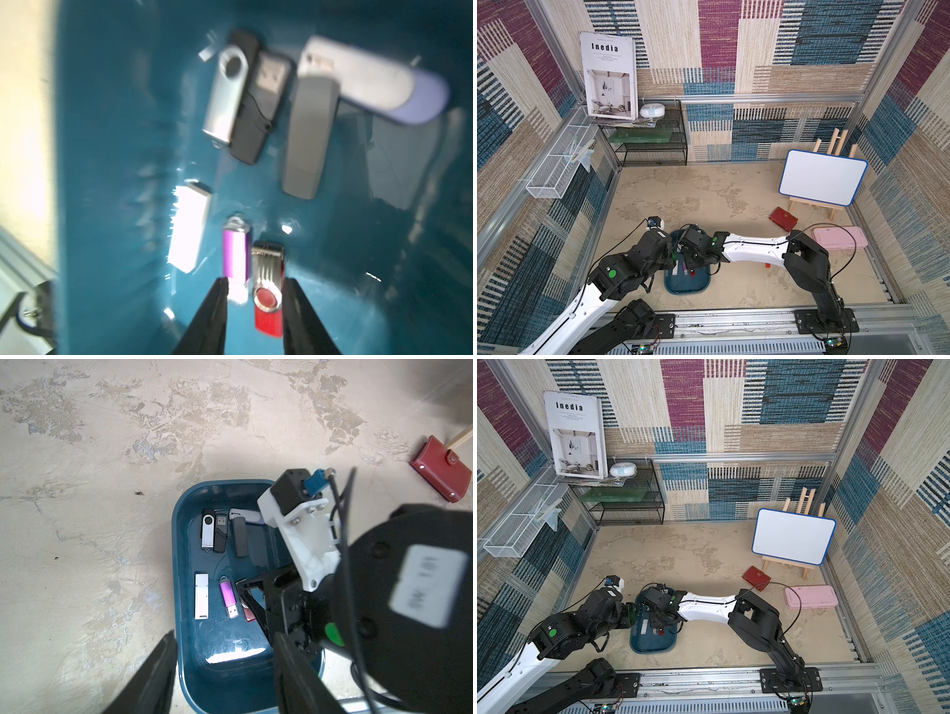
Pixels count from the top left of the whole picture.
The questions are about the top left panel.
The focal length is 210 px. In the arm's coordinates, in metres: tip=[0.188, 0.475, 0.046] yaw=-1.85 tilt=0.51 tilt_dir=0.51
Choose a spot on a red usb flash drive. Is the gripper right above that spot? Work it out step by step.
Red usb flash drive: at (268, 297)
Going straight down, the gripper lands at: (272, 264)
Offset right in the image ≈ -0.002 m
Offset up in the image ≈ -0.019 m
Image right, in the arm's axes = (cos(yaw), sin(yaw)) = (cos(-1.85), sin(-1.85)) = (-0.276, -0.961)
Image up, in the arm's axes = (-sin(yaw), cos(yaw)) = (0.961, -0.276)
Move = offset right × image right + offset up × image up = -0.002 × (-0.276, -0.961) + (-0.019) × (0.961, -0.276) = (-0.018, 0.007) m
New position = tip + move = (0.188, 0.475) + (-0.018, 0.007) = (0.170, 0.482) m
Distance to move = √((-0.018)² + 0.007²) = 0.019 m
Lined up (within 0.02 m)? 0.019 < 0.02, so yes
